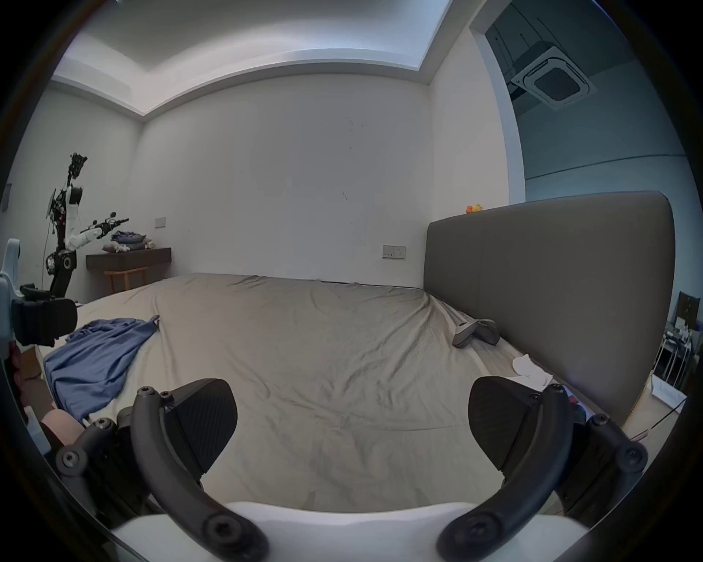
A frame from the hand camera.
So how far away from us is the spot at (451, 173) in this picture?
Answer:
1.13 metres.
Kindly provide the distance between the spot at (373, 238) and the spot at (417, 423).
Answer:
1.32 metres.
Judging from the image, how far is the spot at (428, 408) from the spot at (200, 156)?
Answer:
2.24 metres.
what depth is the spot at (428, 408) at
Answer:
0.34 metres.
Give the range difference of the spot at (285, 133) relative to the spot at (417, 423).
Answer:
1.02 metres.
